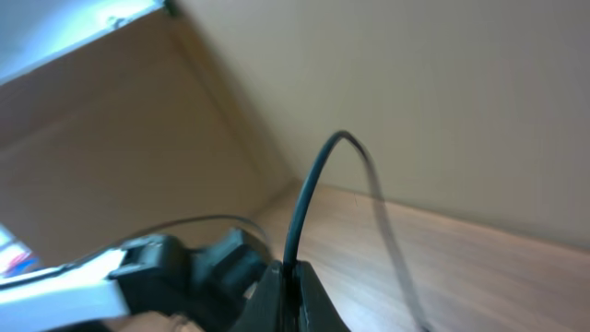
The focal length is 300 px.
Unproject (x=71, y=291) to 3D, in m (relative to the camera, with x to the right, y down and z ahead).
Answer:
(-0.223, 0.128, 0.300)

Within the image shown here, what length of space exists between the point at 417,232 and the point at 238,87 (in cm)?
74.8

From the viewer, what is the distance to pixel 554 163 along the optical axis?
0.44 m

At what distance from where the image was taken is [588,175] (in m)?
0.41

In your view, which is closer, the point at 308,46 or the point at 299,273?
the point at 299,273

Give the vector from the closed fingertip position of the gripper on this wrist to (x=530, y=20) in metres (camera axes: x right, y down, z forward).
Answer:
(0.289, -0.210, 0.264)

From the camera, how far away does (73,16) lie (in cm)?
199.2

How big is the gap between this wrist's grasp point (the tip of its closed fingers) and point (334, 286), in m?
0.63

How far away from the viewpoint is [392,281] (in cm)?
61.0

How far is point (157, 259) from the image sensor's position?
31.9 cm

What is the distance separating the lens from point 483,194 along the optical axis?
0.57 meters

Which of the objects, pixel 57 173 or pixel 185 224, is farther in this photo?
pixel 185 224

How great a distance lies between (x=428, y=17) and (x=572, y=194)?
34.4 cm

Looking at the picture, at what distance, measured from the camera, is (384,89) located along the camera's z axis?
23.40 inches

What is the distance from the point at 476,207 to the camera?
604mm

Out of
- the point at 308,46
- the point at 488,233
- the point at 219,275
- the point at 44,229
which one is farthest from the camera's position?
the point at 44,229

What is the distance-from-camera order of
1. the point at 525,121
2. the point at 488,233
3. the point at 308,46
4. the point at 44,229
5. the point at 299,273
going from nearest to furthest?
the point at 299,273 → the point at 525,121 → the point at 488,233 → the point at 308,46 → the point at 44,229

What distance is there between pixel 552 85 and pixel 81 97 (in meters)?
1.04

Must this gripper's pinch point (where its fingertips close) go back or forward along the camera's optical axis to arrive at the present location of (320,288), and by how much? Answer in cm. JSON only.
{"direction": "back", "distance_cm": 2.2}

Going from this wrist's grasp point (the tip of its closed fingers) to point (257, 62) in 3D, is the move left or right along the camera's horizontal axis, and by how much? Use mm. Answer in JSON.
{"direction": "left", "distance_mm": 101}

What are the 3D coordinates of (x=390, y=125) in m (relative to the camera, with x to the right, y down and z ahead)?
(0.212, -0.085, 0.645)

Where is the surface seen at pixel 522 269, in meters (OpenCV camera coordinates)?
(0.395, 0.179, 0.508)

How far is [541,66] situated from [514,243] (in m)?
0.34

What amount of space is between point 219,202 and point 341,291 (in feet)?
1.88

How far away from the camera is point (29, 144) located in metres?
0.80

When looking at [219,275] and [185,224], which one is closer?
[219,275]

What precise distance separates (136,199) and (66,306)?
688mm
